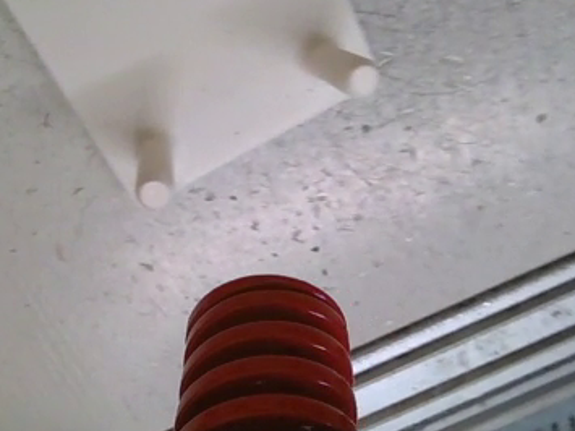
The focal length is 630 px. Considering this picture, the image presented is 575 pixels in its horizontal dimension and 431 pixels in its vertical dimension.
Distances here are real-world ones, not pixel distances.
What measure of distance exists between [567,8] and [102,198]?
0.228 metres

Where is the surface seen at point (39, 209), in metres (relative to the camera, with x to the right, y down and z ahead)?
(-0.113, -0.003, 0.285)

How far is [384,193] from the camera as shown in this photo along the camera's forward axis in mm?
313

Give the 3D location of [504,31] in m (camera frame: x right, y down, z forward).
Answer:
(0.098, -0.083, 0.296)

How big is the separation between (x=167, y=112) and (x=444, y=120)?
13.0 centimetres

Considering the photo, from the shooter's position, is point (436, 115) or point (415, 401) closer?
point (436, 115)

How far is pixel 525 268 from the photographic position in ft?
1.123

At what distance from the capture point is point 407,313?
0.339m

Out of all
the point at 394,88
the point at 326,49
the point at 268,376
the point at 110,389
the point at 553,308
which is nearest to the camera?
the point at 268,376

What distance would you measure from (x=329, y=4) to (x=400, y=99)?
5.8 cm

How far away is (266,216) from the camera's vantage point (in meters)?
0.306

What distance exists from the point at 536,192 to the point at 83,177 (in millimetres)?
223

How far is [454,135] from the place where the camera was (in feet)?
1.012

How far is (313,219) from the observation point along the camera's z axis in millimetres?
311

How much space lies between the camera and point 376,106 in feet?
0.975

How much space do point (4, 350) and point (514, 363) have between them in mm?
278

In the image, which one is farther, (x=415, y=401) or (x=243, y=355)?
(x=415, y=401)

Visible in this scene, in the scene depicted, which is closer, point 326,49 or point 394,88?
point 326,49

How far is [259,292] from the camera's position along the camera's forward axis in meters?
0.106

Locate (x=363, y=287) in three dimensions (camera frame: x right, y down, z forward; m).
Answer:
(0.039, 0.038, 0.329)

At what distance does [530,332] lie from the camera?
1.163ft

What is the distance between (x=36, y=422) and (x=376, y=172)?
0.218 m

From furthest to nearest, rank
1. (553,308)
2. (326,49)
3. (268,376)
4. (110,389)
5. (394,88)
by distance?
(553,308), (110,389), (394,88), (326,49), (268,376)
